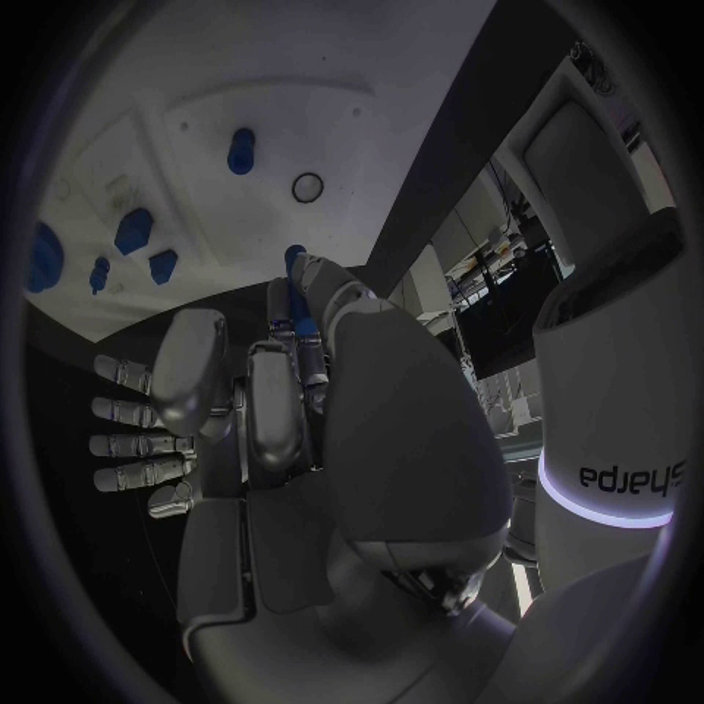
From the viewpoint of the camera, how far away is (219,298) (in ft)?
0.633

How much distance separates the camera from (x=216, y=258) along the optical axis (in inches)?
5.59

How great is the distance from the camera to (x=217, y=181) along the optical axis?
88 millimetres

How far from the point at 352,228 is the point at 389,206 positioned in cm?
3.8

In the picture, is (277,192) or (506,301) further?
(506,301)

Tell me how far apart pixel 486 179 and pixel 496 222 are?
0.633ft

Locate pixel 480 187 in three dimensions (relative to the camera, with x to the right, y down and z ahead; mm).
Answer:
(602, -595, 652)

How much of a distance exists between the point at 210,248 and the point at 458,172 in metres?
0.225

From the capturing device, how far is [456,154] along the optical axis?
0.392 feet

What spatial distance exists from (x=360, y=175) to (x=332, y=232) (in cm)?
5.3

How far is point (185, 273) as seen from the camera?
0.448ft

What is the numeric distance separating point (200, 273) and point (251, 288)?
0.204 ft

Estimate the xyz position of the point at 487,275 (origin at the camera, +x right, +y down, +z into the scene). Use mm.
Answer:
(690, -300, 797)

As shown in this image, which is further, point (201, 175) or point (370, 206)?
point (370, 206)

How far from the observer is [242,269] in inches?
6.62

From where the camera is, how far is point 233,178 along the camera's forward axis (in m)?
0.091

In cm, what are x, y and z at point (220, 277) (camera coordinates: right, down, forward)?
(-12.4, -5.8, 16.5)

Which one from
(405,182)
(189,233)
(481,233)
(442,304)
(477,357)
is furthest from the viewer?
(442,304)

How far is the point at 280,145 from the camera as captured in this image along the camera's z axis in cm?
8.5

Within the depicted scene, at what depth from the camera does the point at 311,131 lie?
0.273ft

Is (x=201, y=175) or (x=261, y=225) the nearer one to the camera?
(x=201, y=175)

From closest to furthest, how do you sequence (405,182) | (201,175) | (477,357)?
(201,175) → (405,182) → (477,357)

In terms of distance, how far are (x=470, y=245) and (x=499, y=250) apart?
148 millimetres
